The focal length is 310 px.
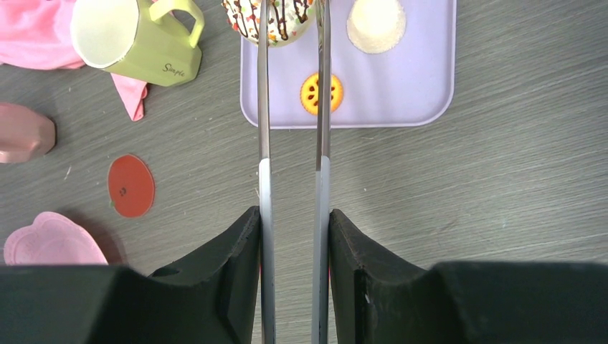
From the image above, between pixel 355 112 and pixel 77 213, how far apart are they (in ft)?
1.39

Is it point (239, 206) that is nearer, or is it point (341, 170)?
point (341, 170)

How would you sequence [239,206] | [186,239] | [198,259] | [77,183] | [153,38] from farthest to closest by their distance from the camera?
[77,183], [186,239], [239,206], [153,38], [198,259]

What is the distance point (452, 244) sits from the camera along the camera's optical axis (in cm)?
30.1

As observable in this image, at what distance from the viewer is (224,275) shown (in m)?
0.07

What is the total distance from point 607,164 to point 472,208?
11.1 centimetres

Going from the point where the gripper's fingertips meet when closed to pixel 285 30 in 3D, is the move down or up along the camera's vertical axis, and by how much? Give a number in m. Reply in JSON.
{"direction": "up", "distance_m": 0.116}

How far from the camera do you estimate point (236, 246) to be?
0.307 feet

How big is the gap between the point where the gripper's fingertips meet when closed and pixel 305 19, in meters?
0.14

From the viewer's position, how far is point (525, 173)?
28.1cm

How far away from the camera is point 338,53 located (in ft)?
1.07

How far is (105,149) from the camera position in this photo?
432 millimetres

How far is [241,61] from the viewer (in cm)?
35.1

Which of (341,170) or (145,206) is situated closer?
(341,170)

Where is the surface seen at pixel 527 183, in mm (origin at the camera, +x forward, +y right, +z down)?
(280, 207, 7)

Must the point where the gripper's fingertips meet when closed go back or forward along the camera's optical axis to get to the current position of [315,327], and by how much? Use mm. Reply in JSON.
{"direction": "back", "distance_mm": 22}

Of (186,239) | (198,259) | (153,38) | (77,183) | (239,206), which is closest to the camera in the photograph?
(198,259)

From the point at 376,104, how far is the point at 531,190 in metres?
0.16

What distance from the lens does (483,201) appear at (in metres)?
0.29

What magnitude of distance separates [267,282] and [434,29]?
290 mm

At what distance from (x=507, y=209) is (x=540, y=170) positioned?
0.145 ft

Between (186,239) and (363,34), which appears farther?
(186,239)

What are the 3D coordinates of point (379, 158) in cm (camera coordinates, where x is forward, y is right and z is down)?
(32.0, 8.2, -1.8)

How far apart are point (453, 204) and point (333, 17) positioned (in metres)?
0.23

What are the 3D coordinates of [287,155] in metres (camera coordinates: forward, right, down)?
(0.351, -0.015, -0.023)

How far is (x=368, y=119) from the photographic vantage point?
0.32m

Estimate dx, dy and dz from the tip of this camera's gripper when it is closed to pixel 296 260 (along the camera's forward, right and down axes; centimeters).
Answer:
(20.1, -0.1, 7.7)
